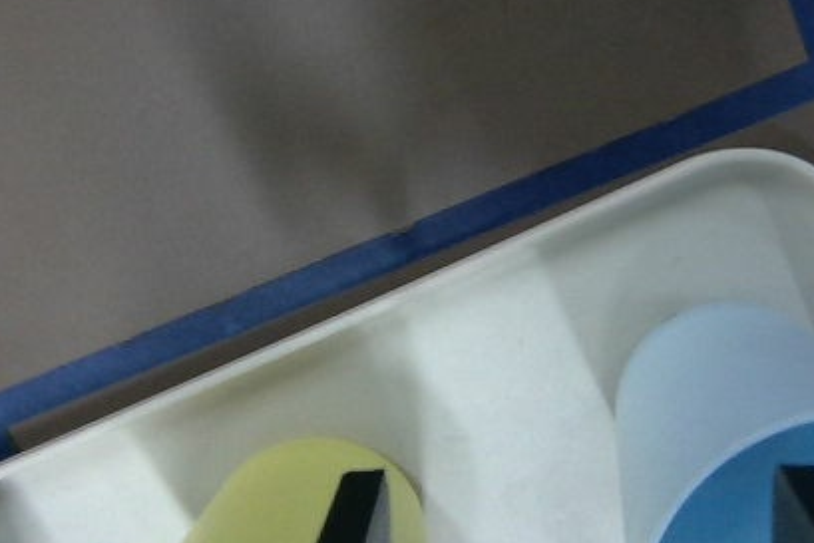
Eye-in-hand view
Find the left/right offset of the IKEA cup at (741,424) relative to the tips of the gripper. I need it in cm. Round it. Best guess: 3 cm right.
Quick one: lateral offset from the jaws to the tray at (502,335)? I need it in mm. 14 mm left, more or less.
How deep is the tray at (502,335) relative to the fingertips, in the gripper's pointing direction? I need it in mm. Roughly 85 mm.
